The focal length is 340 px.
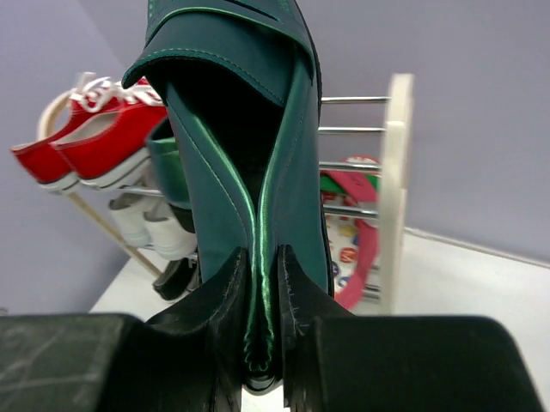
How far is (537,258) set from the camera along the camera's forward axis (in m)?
0.585

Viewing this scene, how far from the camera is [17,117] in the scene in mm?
584

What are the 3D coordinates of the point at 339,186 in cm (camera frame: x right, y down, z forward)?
(8.0, -2.8, 43.4)

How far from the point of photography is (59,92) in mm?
630

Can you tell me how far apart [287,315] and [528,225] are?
2.024 ft

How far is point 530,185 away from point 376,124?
23.6 centimetres

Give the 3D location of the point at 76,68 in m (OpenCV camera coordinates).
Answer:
(-0.384, -0.269, 0.643)

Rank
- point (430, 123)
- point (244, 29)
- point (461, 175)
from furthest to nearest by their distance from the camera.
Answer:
point (461, 175)
point (430, 123)
point (244, 29)

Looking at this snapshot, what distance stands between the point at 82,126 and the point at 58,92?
313 mm

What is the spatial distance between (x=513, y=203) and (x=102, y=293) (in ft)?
2.808

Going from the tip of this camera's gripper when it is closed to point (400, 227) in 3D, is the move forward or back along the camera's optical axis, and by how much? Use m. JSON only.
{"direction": "forward", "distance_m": 0.167}

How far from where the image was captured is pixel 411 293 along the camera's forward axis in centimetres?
60.3

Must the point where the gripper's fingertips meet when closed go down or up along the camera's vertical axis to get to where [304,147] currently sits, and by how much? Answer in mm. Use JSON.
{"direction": "up", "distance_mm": 46}

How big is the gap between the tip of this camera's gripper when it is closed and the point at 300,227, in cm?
1.9

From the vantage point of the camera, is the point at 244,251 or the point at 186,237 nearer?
the point at 244,251

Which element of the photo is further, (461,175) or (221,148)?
(461,175)

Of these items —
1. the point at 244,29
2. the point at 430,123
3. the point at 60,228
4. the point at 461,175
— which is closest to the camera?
the point at 244,29

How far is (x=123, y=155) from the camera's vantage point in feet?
1.311

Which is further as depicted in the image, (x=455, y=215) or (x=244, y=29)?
(x=455, y=215)

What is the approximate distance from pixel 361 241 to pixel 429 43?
250 millimetres

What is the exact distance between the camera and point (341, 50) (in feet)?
1.508

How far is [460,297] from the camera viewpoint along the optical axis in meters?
0.578

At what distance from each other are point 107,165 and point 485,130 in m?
0.482

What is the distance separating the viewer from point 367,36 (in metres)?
0.428

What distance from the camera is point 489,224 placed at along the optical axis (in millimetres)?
579

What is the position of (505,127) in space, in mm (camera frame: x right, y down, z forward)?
(296, -105, 433)

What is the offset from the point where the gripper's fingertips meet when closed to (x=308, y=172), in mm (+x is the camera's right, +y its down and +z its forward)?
(19, -35, 5)
